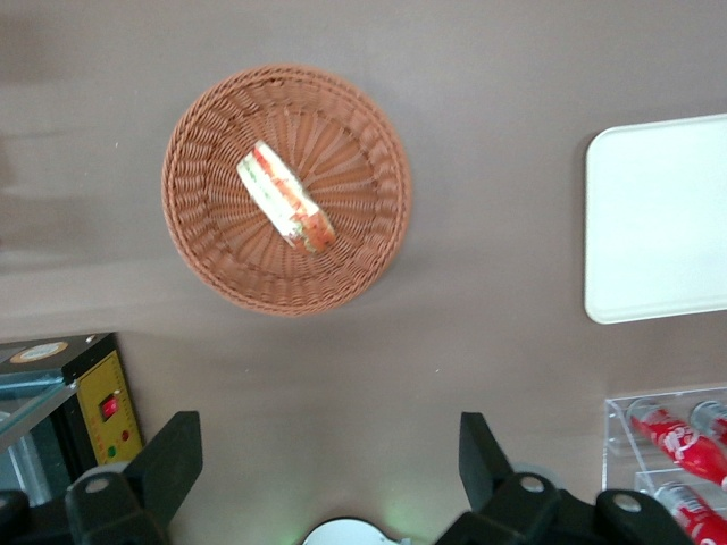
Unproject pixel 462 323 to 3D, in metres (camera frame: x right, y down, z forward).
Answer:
(0.136, 0.064, 0.626)

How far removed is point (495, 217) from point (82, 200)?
54.3 centimetres

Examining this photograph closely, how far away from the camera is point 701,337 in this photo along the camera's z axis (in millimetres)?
642

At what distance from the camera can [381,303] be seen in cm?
61.5

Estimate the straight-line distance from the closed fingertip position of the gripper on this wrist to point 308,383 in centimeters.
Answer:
49.5

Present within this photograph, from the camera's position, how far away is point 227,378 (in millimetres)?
638

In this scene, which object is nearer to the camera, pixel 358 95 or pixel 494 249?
pixel 358 95

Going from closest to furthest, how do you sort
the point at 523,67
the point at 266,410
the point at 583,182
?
the point at 523,67, the point at 583,182, the point at 266,410

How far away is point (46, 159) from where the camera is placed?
0.555m

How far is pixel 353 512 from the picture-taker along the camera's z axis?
2.309 ft

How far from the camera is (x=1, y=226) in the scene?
22.63 inches

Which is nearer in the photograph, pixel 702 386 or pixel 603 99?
pixel 603 99

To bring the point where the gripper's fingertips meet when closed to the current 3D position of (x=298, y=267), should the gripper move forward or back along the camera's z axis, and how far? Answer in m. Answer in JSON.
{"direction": "forward", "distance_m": 0.421}

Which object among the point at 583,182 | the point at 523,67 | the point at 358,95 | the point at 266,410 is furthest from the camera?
the point at 266,410

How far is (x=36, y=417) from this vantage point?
0.461 metres

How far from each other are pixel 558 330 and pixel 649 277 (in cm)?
14.4

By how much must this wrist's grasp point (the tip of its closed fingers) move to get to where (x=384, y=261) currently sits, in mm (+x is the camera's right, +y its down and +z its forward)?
(34, -73, 379)

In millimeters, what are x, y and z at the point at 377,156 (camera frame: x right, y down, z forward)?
(13, -150, 539)

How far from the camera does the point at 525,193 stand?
1.908 ft

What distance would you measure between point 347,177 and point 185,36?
25.3 centimetres

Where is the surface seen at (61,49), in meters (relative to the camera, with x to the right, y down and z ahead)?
(-0.364, -0.274, 0.525)

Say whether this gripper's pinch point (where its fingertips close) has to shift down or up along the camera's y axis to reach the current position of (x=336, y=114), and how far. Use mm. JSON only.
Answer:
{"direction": "up", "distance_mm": 250}

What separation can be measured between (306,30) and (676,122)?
1.580 feet

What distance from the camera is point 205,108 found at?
502mm

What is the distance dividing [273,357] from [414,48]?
0.448m

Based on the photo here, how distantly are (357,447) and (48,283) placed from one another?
19.50 inches

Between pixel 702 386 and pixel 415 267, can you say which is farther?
pixel 702 386
